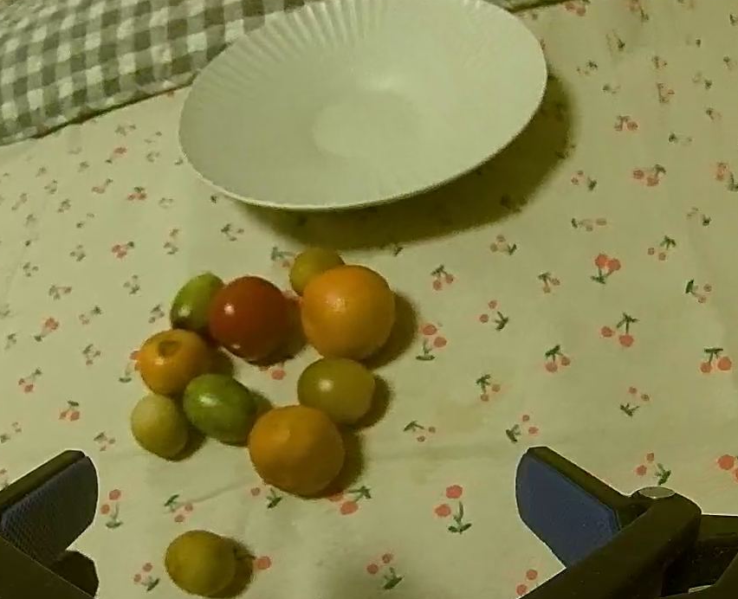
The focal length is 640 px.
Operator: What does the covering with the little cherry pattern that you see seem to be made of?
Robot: Fabric
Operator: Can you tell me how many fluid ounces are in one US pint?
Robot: 16 fluid ounces
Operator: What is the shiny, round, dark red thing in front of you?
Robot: A tomato
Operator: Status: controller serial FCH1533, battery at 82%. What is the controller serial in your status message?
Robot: The controller serial is FCH1533.
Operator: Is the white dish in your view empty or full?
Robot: The white dish is empty.
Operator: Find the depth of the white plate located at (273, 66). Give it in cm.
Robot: 40.5 centimetres.
